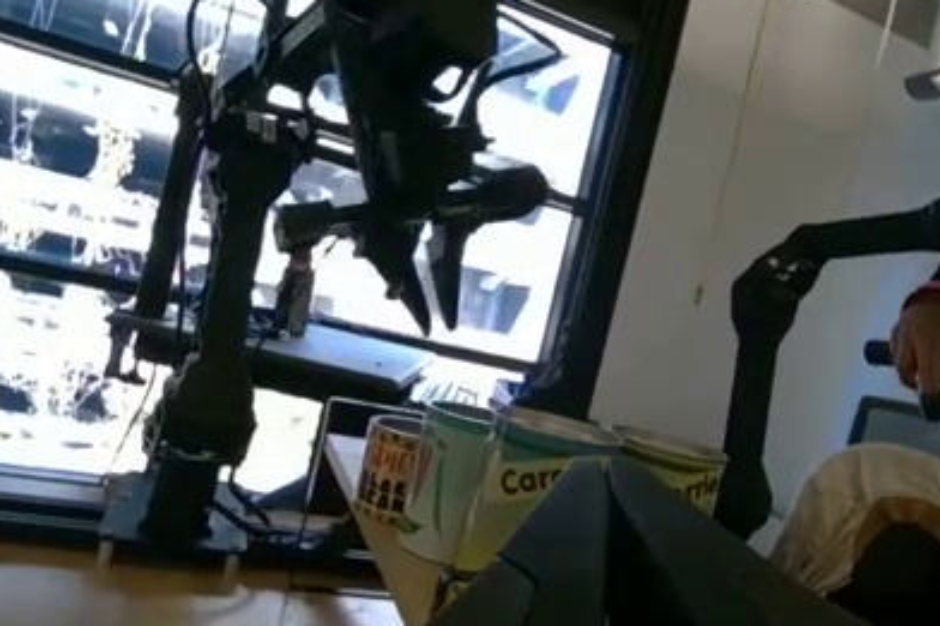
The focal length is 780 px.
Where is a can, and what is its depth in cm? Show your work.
Location: (689, 466)
Endpoints: (617, 434), (718, 484)
Size in pixels = sqrt((718 - 617)**2 + (484 - 434)**2) = 113 px
True size ~ 6.2 cm
Distance = focal length * true size / size in pixels = 780 * 6.2 / 113 = 42.8 cm
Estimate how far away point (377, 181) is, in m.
0.497
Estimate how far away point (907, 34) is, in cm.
293.1
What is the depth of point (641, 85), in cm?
81.9
